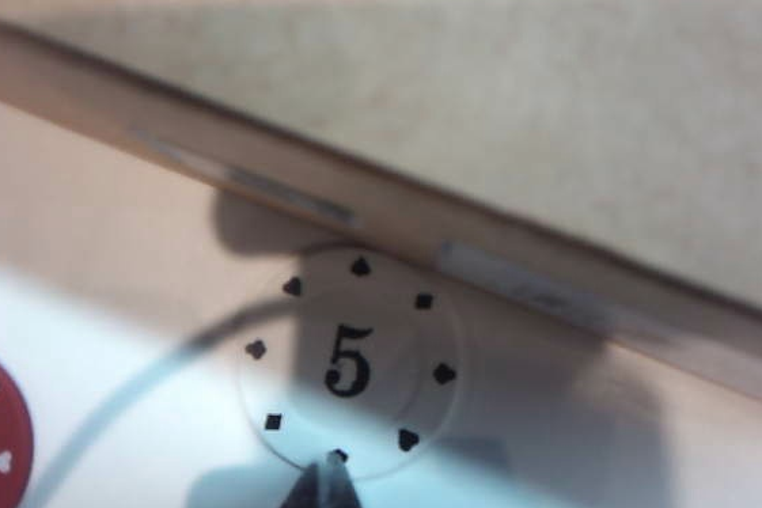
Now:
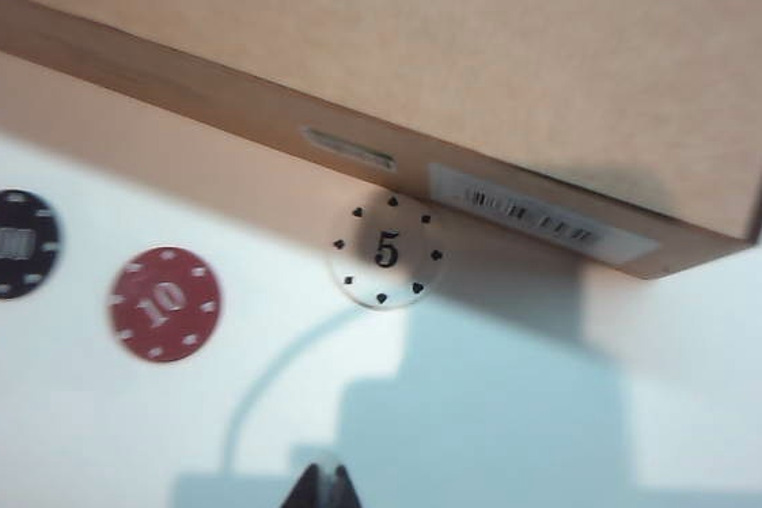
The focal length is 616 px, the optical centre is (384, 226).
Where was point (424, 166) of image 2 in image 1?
[435, 242]
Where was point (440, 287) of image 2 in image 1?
[448, 434]
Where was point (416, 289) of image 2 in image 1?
[404, 444]
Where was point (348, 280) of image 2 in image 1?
[273, 422]
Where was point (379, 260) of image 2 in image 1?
[333, 381]
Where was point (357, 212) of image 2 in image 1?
[292, 286]
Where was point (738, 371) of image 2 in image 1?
out of view
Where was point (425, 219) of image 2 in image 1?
[424, 302]
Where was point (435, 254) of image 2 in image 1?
[442, 372]
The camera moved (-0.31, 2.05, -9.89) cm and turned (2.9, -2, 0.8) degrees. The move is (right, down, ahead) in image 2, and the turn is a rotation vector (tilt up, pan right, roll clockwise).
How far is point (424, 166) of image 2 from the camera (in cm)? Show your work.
In image 1: (435, 242)
Lens distortion: small
Without the rotation = (435, 242) rotated by (-2.9, 2, -0.8) degrees = (457, 273)
Shift in y = 273 - 166 = 107 px
Pixels from centre = 273 - 226 = 47 px
Depth = (focal length × move down - pixels from centre × move ahead) / shift = (616 × 2.05 - 47 × (-9.89)) / 107 = (1262.8 - (-464.83)) / 107 = 1727.63 / 107 = 16.1 cm
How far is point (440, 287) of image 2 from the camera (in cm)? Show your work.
In image 1: (448, 434)
Lens distortion: small
Without the rotation = (448, 434) rotated by (-2.9, 2, -0.8) degrees = (474, 469)
Shift in y = 469 - 287 = 182 px
Pixels from centre = 469 - 226 = 243 px
Depth = (focal length × move down - pixels from centre × move ahead) / shift = (616 × 2.05 - 243 × (-9.89)) / 182 = (1262.8 - (-2403.27)) / 182 = 3666.07 / 182 = 20.1 cm
